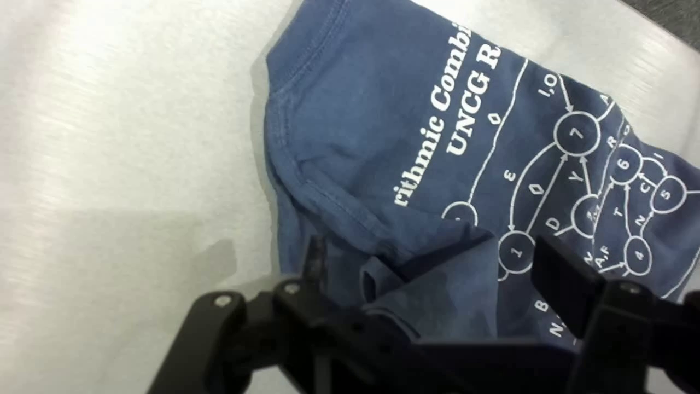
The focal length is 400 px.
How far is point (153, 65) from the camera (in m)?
0.22
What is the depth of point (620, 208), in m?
0.28
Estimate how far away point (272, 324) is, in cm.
11.1
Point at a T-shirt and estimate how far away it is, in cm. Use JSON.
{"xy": [448, 152], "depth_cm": 24.3}
